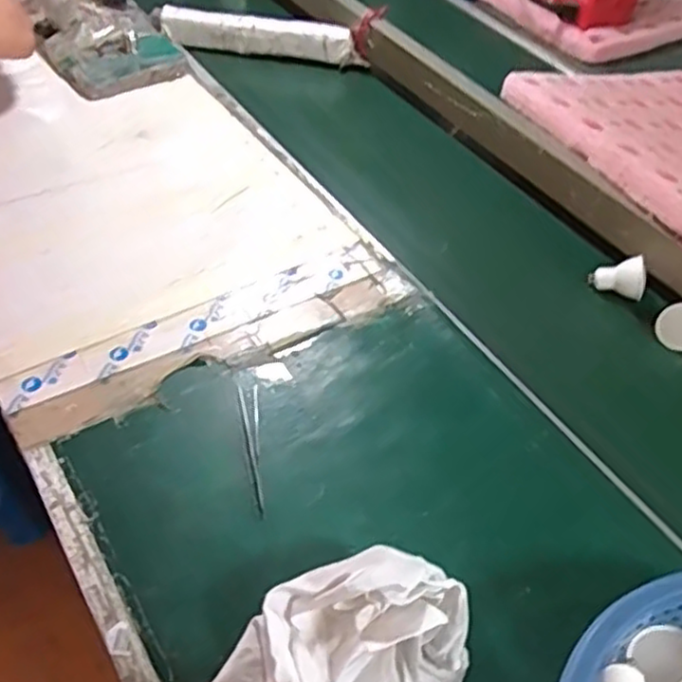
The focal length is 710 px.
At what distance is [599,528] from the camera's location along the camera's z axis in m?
0.555

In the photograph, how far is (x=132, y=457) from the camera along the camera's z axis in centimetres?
57.7

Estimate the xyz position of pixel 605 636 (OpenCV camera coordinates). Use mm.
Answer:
(155, 174, 414)

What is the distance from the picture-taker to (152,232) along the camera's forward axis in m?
0.777

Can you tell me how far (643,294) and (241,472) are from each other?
47.6 centimetres

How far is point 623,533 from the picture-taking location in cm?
55.2

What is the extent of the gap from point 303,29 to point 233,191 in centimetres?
36.9

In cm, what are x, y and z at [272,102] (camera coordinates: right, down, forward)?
(-10.6, -36.9, 111.0)

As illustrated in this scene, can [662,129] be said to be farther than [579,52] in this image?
No

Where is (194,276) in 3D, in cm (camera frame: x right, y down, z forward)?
(-15.1, -6.6, 73.4)

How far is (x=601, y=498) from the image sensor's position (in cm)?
57.4

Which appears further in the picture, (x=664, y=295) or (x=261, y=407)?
(x=664, y=295)

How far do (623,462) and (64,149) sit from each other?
2.425ft

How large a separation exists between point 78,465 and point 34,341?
142 mm

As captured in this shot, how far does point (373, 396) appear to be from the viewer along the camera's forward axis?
650mm

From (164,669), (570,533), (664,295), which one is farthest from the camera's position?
(664,295)

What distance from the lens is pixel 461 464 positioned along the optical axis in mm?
601

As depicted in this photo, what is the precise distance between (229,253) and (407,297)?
199 mm

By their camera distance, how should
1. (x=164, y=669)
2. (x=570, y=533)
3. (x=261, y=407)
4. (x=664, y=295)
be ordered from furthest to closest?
(x=664, y=295), (x=261, y=407), (x=570, y=533), (x=164, y=669)

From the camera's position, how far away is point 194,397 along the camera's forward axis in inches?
24.79

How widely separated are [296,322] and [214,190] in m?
0.238

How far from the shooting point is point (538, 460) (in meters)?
0.602

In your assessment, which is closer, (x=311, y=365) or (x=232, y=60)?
(x=311, y=365)
